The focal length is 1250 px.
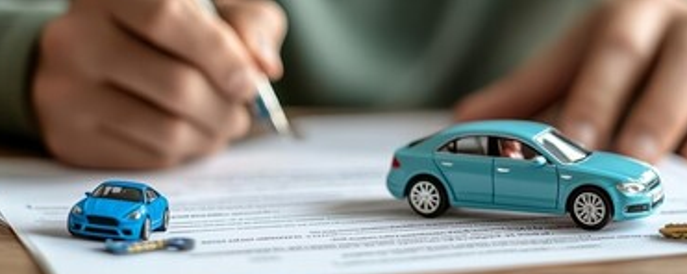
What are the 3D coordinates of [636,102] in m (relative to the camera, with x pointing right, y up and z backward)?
(0.22, 0.03, -0.92)

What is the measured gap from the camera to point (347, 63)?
1.41 metres

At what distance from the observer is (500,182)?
2.13 ft

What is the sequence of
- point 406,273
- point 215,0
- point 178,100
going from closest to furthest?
point 406,273
point 178,100
point 215,0

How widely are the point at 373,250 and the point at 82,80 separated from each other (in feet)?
1.13

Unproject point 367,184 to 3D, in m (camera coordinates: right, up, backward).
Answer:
(0.02, -0.03, -0.78)

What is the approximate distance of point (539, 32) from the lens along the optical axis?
151cm

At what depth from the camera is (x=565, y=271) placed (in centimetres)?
57

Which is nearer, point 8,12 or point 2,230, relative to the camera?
point 2,230

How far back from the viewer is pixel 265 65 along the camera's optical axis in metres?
0.89

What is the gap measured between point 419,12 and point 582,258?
35.0 inches

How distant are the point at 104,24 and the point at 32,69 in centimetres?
11

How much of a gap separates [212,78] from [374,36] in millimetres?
612

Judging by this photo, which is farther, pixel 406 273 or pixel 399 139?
pixel 399 139

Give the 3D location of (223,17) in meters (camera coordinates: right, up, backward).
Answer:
(-0.09, 0.09, -0.94)

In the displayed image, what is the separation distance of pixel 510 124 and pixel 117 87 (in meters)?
0.31

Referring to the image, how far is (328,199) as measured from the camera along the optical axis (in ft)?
2.39

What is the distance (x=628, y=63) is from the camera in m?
0.92

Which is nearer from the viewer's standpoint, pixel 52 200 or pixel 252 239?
pixel 252 239

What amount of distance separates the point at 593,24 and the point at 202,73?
320mm

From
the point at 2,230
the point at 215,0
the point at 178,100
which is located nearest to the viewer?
the point at 2,230

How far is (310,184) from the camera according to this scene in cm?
78

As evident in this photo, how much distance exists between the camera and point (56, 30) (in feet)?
2.89
